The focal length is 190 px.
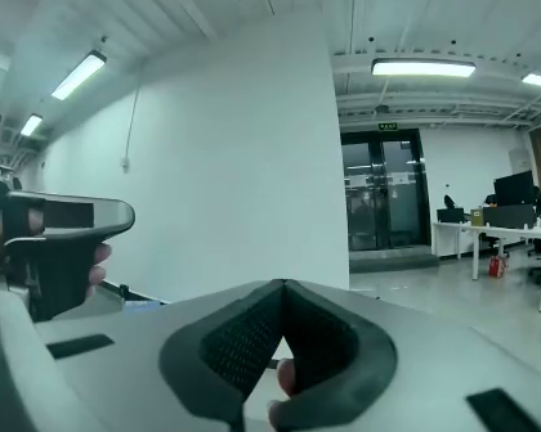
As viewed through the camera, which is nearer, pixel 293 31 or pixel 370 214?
pixel 293 31

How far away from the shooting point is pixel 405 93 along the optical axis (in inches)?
76.51

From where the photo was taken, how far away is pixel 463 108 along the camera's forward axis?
83.71 inches

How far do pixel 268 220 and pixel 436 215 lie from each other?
3376 millimetres

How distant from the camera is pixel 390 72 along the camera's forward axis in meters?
1.295

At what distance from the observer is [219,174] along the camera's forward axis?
1270mm

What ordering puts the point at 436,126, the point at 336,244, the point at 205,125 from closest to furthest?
the point at 336,244, the point at 205,125, the point at 436,126

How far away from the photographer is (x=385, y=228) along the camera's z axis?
3131mm

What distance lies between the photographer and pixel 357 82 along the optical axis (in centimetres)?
204.1

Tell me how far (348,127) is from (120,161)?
3438 mm

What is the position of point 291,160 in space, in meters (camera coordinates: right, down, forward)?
(0.127, -0.338, 1.139)

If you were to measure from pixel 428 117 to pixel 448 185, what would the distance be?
4.342 feet

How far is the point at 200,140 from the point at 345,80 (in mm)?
2016

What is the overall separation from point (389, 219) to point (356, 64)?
2.621m

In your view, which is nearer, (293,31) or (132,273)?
(293,31)

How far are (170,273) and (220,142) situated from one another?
3.411ft

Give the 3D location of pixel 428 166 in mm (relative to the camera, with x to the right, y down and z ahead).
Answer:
(2868, -823, 2810)

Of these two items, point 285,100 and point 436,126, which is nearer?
point 285,100

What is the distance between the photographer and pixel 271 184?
1.179 metres

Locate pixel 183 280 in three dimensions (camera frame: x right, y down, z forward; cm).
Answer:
(-63.7, 48.5, 138.5)

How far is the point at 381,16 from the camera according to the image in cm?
101.4

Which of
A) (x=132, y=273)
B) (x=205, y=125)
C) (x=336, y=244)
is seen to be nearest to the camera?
(x=336, y=244)

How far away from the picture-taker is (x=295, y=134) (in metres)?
1.125
